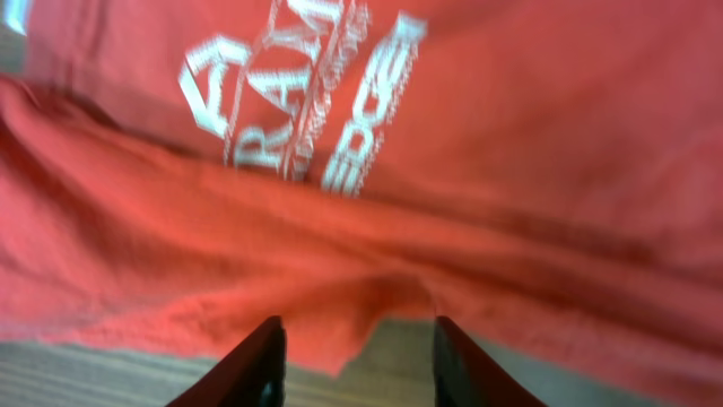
Q1. What's the depth to the spot at <174, 375> (centimetres)? Round it.
A1. 19 cm from the camera.

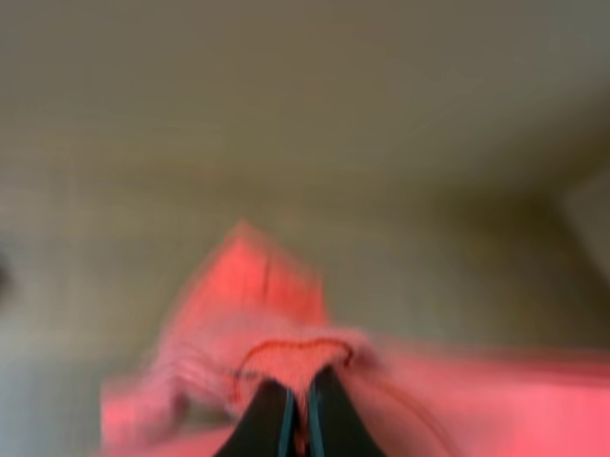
Q2. What's the depth to the spot at <446, 139> (centimetres)? Round it.
A2. 83 cm from the camera.

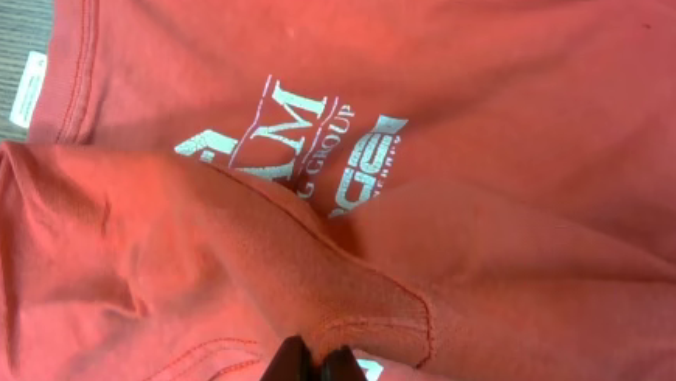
Q3. What's the depth to the spot at <533, 27> (centimetres)? Round it.
A3. 21 cm from the camera.

